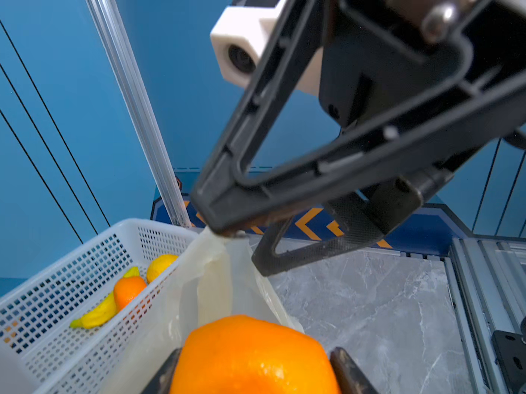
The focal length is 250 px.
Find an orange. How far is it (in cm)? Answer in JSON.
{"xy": [254, 393], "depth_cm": 7.0}
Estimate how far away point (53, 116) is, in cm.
50.6
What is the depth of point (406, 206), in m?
0.12
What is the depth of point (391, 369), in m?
0.34
